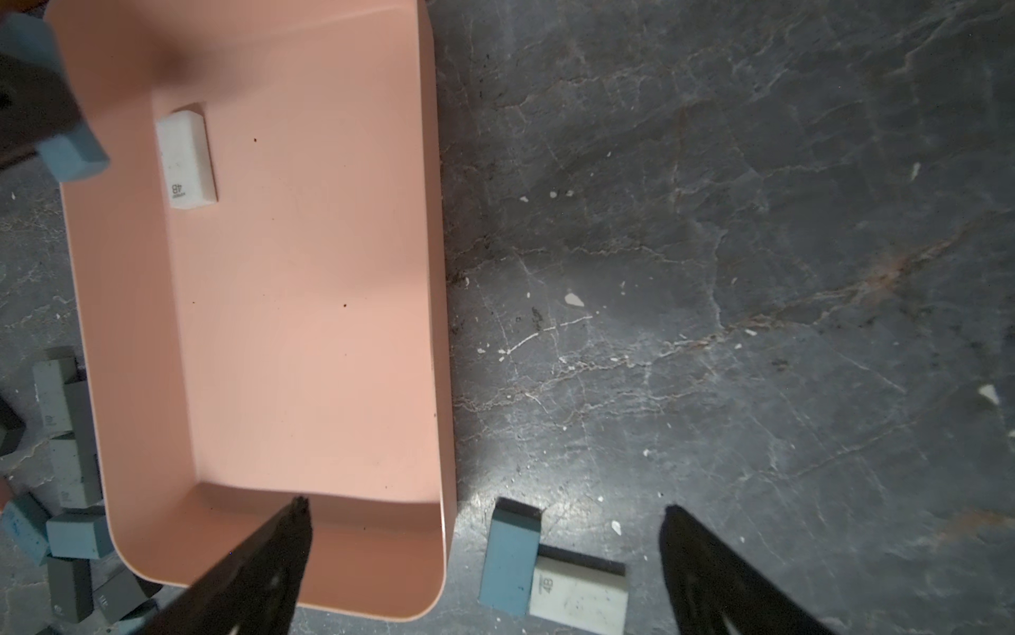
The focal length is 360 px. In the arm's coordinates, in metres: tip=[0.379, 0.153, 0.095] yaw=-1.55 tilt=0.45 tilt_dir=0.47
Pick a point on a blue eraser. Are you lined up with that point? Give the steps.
Blue eraser: pixel (513, 543)
Going straight down, the gripper lands at: (527, 415)
Error right in the image: about -0.005 m
Error up in the image: about -0.059 m
Image right, in the arm's axes = (cos(yaw), sin(yaw)) = (cos(-1.55), sin(-1.55)) = (0.021, -1.000)
Image up, in the arm's axes = (-sin(yaw), cos(yaw)) = (1.000, 0.021)
Move = error right * image right + error up * image up = -0.005 * (0.021, -1.000) + (-0.059) * (1.000, 0.021) = (-0.059, 0.004) m
Target = tip + move = (0.379, 0.153) + (-0.059, 0.004) = (0.320, 0.157) m
Distance to move = sqrt((-0.059)^2 + 0.004^2) = 0.059 m
Lined up (within 0.02 m)? 0.059 >= 0.02, so no
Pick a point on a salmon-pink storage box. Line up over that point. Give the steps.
Salmon-pink storage box: pixel (262, 307)
Going straight down, the gripper lands at: (527, 415)
Error right in the image: about -0.150 m
Error up in the image: about 0.049 m
Image right, in the arm's axes = (cos(yaw), sin(yaw)) = (cos(-1.55), sin(-1.55)) = (0.021, -1.000)
Image up, in the arm's axes = (-sin(yaw), cos(yaw)) = (1.000, 0.021)
Move = error right * image right + error up * image up = -0.150 * (0.021, -1.000) + 0.049 * (1.000, 0.021) = (0.046, 0.151) m
Target = tip + move = (0.379, 0.153) + (0.046, 0.151) = (0.425, 0.304) m
Distance to move = sqrt(0.046^2 + 0.151^2) = 0.158 m
Lined up before the move (within 0.02 m)? 0.158 >= 0.02, so no
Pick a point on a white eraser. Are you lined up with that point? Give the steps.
White eraser: pixel (181, 135)
Going straight down, the gripper lands at: (527, 415)
Error right in the image: about -0.187 m
Error up in the image: about 0.136 m
Image right, in the arm's axes = (cos(yaw), sin(yaw)) = (cos(-1.55), sin(-1.55)) = (0.021, -1.000)
Image up, in the arm's axes = (-sin(yaw), cos(yaw)) = (1.000, 0.021)
Move = error right * image right + error up * image up = -0.187 * (0.021, -1.000) + 0.136 * (1.000, 0.021) = (0.132, 0.190) m
Target = tip + move = (0.379, 0.153) + (0.132, 0.190) = (0.511, 0.343) m
Distance to move = sqrt(0.132^2 + 0.190^2) = 0.231 m
Lined up (within 0.02 m)? 0.231 >= 0.02, so no
